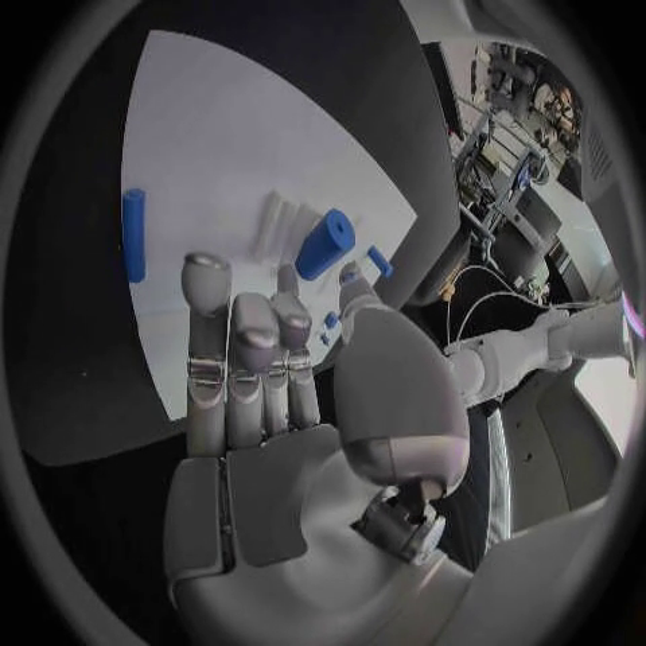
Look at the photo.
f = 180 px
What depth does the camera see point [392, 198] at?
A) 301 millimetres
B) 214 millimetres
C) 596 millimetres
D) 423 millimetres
B)
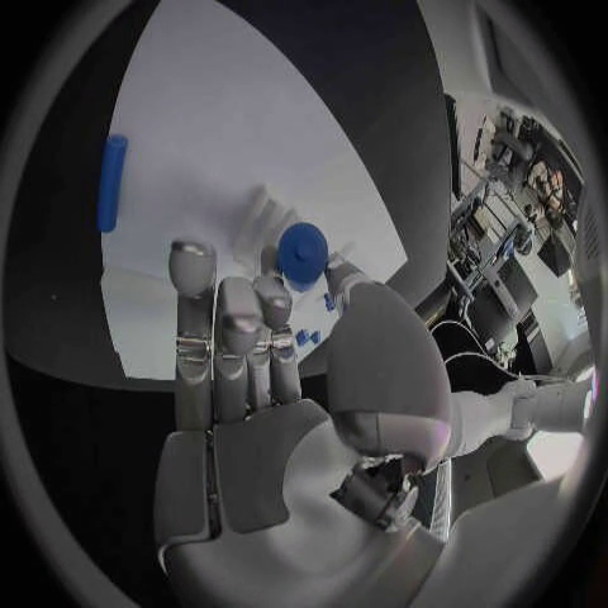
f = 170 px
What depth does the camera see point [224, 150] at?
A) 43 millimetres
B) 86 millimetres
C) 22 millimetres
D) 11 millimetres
B)
